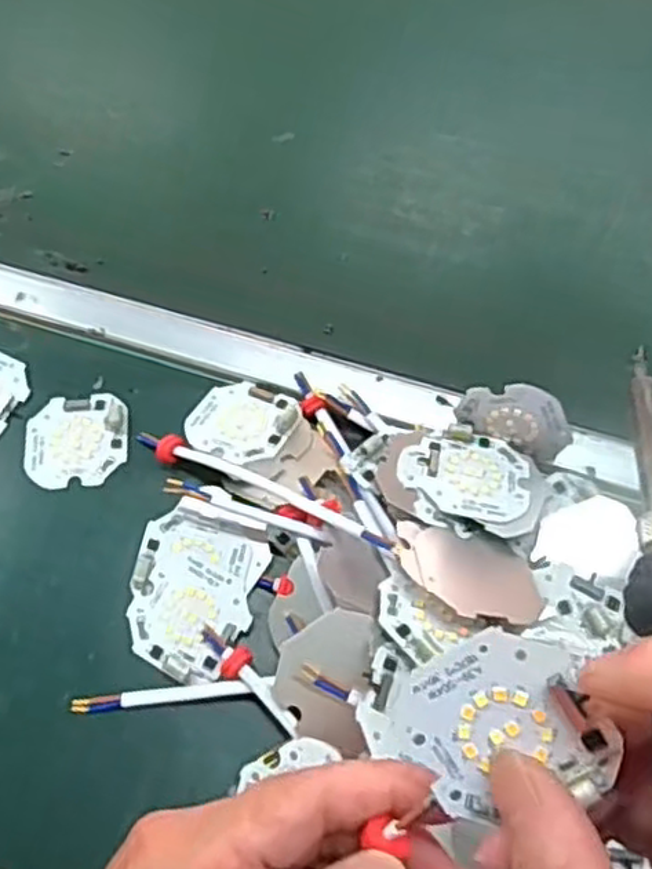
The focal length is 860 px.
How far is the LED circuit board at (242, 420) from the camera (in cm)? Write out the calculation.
Edges: (192, 409), (288, 441)
Actual size ≈ 4.7 cm
Size in pixels = √((288 - 192)² + (441 - 409)²) = 101 px
Depth = focal length · actual size / size in pixels = 860 · 4.7 / 101 = 40.0 cm
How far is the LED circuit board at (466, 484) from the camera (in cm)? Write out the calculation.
Edges: (398, 457), (533, 495)
Actual size ≈ 6.0 cm
Size in pixels = √((533 - 398)² + (495 - 457)²) = 140 px
Depth = focal length · actual size / size in pixels = 860 · 6.0 / 140 = 36.9 cm
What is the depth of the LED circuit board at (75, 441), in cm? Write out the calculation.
Edges: (23, 442), (129, 441)
Actual size ≈ 4.9 cm
Size in pixels = √((129 - 23)² + (442 - 441)²) = 106 px
Depth = focal length · actual size / size in pixels = 860 · 4.9 / 106 = 39.8 cm
